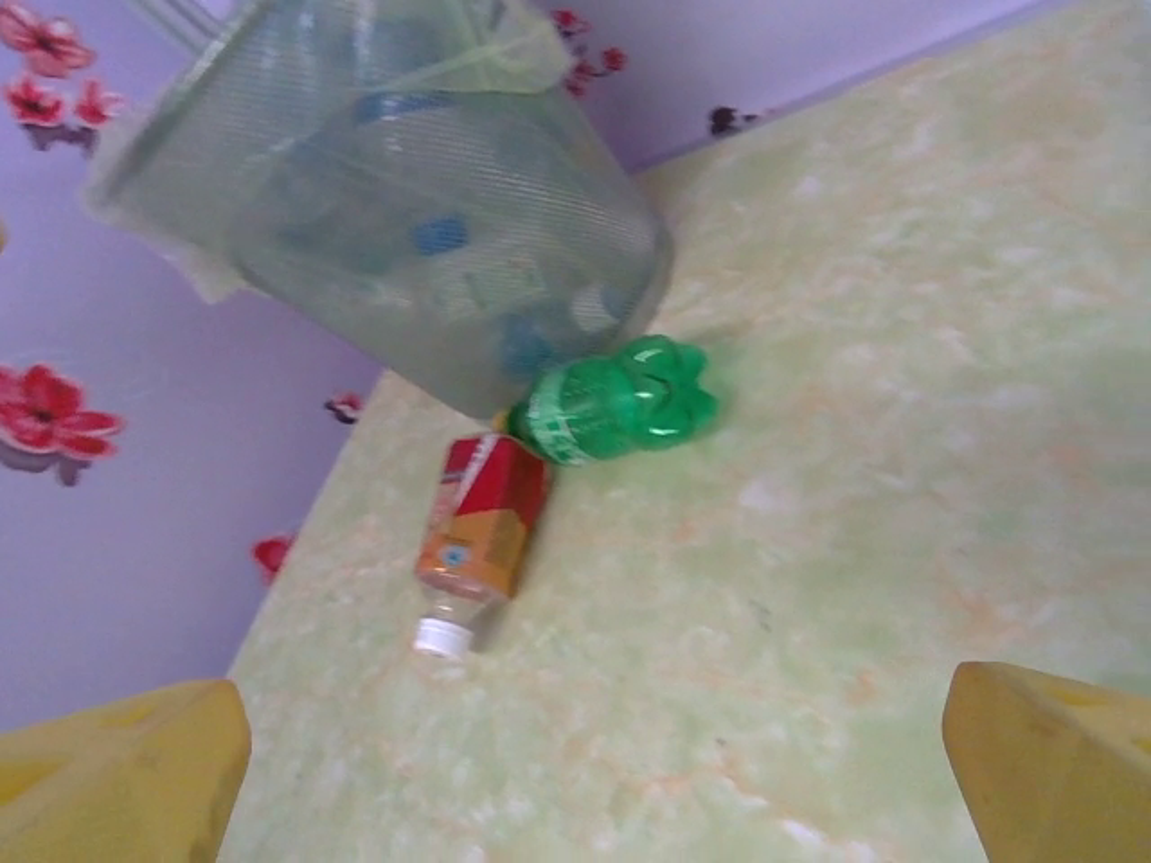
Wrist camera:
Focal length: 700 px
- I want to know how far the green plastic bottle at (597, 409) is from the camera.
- 15 inches
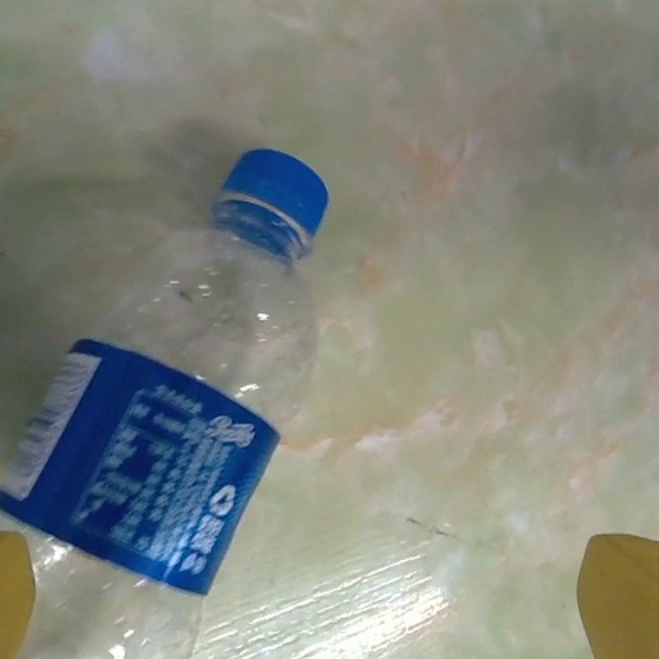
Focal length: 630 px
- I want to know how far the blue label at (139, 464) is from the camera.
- 5 inches
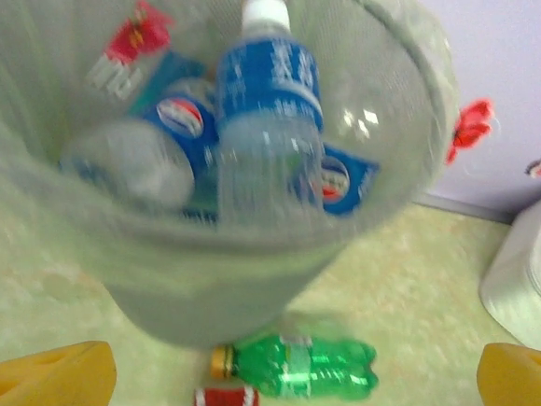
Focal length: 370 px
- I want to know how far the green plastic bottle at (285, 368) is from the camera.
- 13 inches
